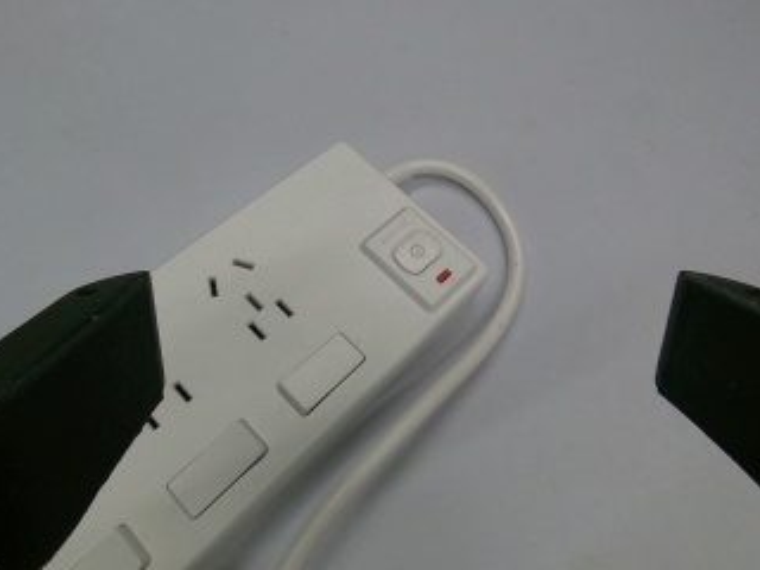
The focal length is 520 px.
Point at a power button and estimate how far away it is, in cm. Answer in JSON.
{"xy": [414, 255], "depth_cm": 19.7}
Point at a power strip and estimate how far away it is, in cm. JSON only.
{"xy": [307, 298], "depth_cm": 18.8}
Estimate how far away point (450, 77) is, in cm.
27.8
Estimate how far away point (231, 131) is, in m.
0.248
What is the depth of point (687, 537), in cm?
19.0
